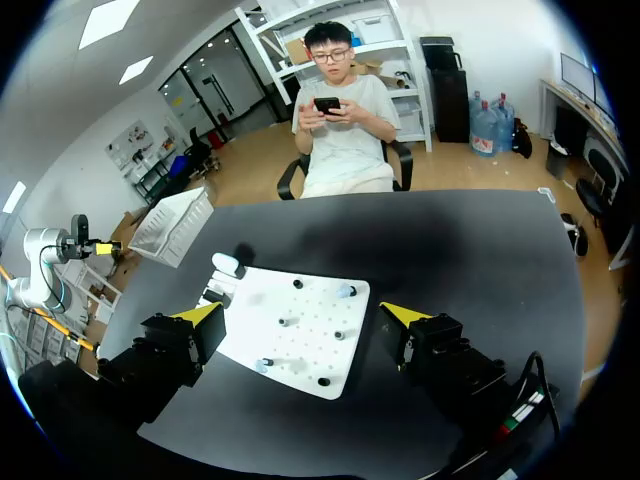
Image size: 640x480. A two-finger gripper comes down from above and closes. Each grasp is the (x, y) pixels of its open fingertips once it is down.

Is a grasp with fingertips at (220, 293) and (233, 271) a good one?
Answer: No

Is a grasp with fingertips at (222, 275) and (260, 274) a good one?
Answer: No

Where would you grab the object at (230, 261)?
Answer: [[224, 279], [238, 258]]

